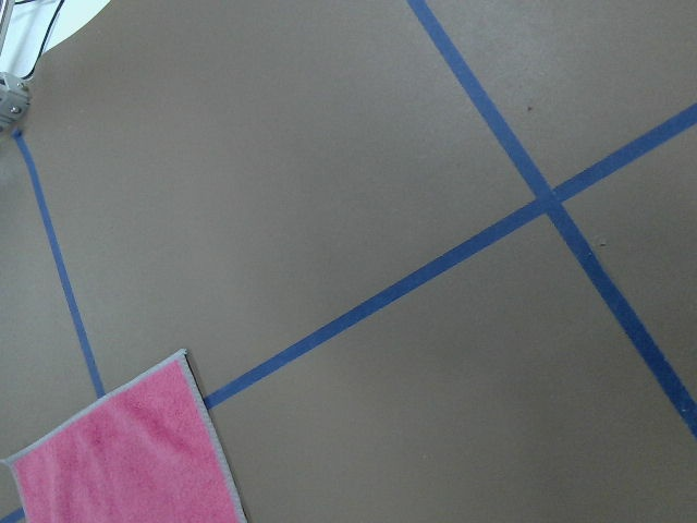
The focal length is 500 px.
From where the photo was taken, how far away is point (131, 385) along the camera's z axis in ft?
1.386

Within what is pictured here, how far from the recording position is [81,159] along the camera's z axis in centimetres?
48.8

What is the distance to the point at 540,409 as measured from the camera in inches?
11.43

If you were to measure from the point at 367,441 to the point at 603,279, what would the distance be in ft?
0.583

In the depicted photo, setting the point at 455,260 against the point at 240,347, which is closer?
the point at 455,260

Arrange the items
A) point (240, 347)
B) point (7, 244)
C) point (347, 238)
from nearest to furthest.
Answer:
point (347, 238) < point (240, 347) < point (7, 244)

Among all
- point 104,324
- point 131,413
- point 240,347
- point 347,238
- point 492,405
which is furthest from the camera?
point 104,324

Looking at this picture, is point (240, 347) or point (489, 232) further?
point (240, 347)

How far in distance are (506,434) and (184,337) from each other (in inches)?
10.06

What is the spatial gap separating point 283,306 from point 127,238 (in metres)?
0.176

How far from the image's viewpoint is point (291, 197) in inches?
14.99

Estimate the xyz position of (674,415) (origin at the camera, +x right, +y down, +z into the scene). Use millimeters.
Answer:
(171, 82, 263)

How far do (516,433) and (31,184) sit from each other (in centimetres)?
51.4

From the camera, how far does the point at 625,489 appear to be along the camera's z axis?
0.268m

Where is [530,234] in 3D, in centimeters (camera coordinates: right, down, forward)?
(11.0, -1.5, 30.4)

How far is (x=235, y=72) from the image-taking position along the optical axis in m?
0.419

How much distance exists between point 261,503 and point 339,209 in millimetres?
218

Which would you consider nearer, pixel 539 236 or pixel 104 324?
pixel 539 236

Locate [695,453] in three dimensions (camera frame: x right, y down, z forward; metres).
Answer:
(0.178, 0.100, 0.257)

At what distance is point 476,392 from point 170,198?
0.969ft

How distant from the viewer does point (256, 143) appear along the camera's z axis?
0.401 meters

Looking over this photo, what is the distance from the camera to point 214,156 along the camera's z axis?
418 millimetres

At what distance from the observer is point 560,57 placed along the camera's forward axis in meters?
0.309
